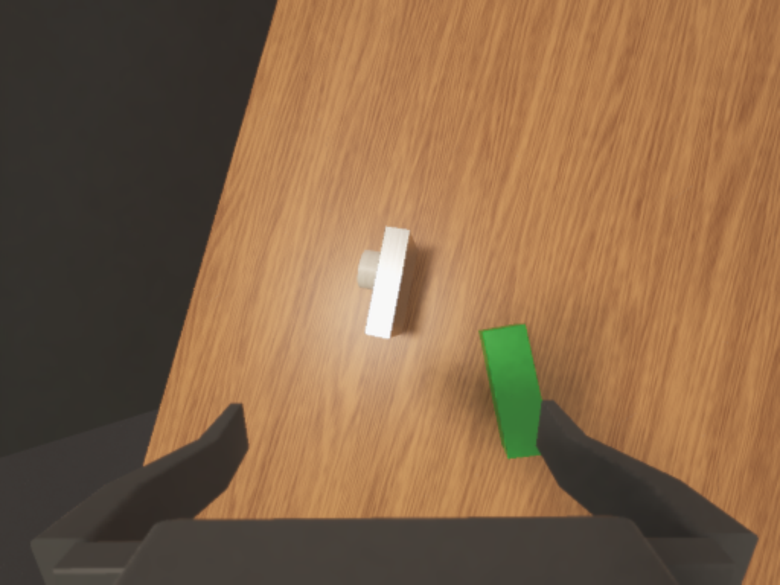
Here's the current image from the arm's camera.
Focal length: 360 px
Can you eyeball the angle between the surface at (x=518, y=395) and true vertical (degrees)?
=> 90°.
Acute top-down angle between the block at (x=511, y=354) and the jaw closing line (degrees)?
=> 80°.
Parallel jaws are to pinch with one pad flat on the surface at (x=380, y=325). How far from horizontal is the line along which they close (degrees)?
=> 90°.
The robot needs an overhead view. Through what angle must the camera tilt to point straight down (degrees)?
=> 10°.
